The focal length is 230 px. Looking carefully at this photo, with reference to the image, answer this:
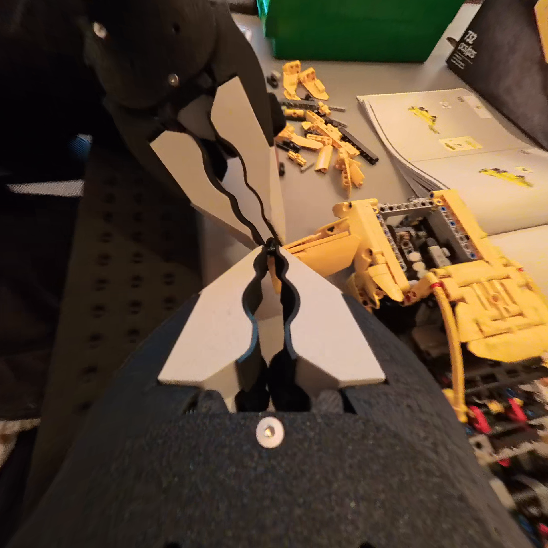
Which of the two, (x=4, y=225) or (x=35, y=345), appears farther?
(x=4, y=225)

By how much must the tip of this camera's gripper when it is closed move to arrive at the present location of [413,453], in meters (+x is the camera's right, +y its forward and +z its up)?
(0.029, -0.106, -0.051)

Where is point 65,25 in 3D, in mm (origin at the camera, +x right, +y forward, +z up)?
(-168, 185, 200)

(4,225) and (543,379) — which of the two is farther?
(4,225)

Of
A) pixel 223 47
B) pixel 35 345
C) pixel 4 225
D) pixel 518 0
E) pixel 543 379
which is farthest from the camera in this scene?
pixel 518 0

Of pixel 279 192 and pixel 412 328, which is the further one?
pixel 412 328

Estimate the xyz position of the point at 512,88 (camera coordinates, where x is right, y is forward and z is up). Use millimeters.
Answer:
(342, 329, 266)

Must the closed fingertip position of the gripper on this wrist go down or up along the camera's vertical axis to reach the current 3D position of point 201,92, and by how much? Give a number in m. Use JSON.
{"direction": "up", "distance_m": 0.096}

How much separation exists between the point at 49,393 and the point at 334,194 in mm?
293

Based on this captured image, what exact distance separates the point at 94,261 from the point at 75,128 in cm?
17.5

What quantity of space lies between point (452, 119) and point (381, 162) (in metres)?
0.153

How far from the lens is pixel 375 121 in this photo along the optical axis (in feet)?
1.034

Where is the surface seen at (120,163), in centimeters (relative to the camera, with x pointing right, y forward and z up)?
(-15.3, 23.0, 11.0)

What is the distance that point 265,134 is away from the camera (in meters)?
0.137

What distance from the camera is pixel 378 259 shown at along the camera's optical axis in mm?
176

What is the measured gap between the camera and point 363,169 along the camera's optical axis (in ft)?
0.932

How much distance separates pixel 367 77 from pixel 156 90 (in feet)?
1.284

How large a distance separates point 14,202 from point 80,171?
95 millimetres

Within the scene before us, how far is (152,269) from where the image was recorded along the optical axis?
0.619 feet

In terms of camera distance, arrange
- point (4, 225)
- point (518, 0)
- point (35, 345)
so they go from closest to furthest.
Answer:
point (35, 345) < point (4, 225) < point (518, 0)

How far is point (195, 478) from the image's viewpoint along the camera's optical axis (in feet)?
0.141

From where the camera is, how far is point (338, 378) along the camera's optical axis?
0.210 feet

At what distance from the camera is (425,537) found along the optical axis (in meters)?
0.037

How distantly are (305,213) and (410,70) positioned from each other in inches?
14.41

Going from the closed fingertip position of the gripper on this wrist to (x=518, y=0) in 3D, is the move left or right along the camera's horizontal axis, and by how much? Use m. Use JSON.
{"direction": "right", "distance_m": 0.322}

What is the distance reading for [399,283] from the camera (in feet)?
0.552

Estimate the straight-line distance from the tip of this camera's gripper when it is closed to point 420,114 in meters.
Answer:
0.353
